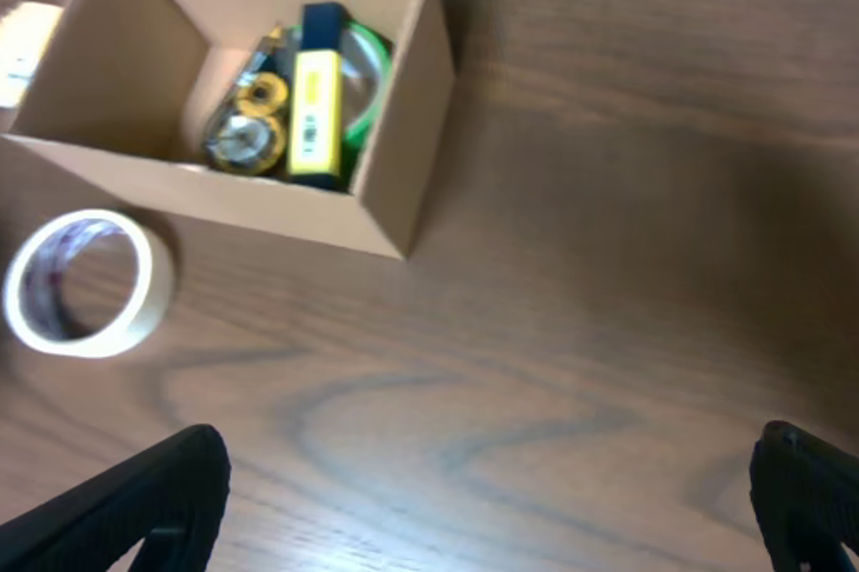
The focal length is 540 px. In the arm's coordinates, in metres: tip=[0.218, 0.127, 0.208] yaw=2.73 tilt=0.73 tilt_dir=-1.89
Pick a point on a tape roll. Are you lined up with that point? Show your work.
Tape roll: at (34, 311)
Spot straight below the gripper: (519, 446)
Offset right in the picture ~ -0.297 m
Offset up in the picture ~ 0.078 m
Picture right, in the arm's axes = (cos(yaw), sin(yaw)) = (cos(2.73), sin(2.73)) = (-0.916, 0.400)
Picture up, in the arm's axes = (-sin(yaw), cos(yaw)) = (-0.400, -0.916)
Move = offset right * picture right + offset up * picture up = -0.297 * (-0.916, 0.400) + 0.078 * (-0.400, -0.916) = (0.241, -0.190) m
Target = tip + move = (0.218, 0.127) + (0.241, -0.190) = (0.459, -0.063) m
Distance to move = sqrt(0.241**2 + (-0.190)**2) = 0.307 m
Lined up (within 0.02 m)? 0.307 >= 0.02, so no
